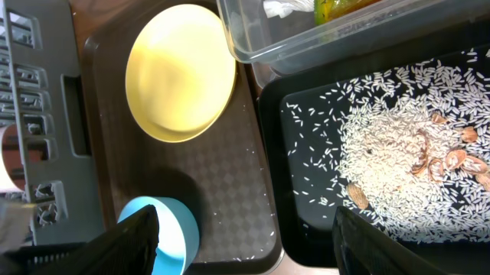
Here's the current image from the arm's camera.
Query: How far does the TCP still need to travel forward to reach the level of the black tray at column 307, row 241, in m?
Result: 0.13 meters
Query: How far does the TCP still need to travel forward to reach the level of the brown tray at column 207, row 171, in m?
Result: 0.21 meters
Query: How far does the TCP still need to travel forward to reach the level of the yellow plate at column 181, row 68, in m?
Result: 0.29 meters
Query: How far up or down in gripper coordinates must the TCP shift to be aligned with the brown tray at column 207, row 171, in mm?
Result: Down by 109 millimeters
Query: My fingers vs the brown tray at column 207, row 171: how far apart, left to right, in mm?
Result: Left by 49 millimeters
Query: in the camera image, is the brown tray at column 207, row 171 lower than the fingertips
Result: No
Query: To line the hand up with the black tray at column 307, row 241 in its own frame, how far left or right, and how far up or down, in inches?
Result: Right by 3 inches / down by 6 inches
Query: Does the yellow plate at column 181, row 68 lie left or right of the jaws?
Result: Left
